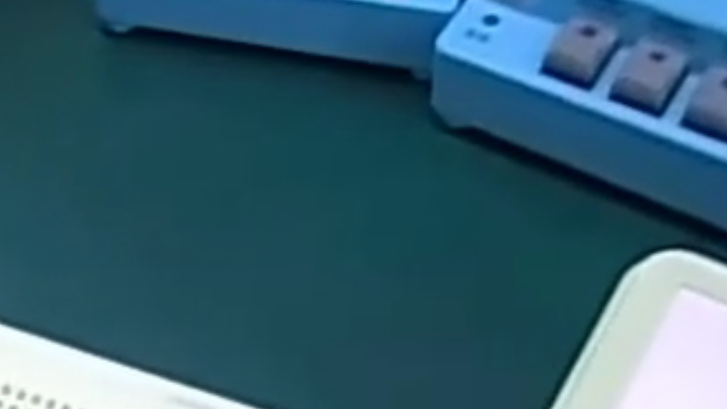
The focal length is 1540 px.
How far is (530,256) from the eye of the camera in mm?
392

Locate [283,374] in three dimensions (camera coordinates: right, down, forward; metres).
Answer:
(-0.020, 0.042, 0.381)

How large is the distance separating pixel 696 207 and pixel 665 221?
0.012 meters

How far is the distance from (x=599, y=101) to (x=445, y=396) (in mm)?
80

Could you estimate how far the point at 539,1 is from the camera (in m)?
0.389

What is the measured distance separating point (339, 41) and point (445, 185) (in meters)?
0.047

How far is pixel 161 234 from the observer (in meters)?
0.401

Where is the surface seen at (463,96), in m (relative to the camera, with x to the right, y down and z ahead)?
(0.025, -0.028, 0.399)

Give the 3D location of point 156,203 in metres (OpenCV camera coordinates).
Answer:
(-0.055, 0.000, 0.406)

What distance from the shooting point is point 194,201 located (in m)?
0.407

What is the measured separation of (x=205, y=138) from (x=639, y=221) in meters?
0.115

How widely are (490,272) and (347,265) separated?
3.6cm

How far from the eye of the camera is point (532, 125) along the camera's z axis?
39.4cm

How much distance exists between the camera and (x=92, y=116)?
41.6cm

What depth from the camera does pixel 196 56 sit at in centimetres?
43.1

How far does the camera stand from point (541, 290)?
38.7 cm

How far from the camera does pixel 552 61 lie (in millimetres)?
378

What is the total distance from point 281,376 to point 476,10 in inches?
4.15
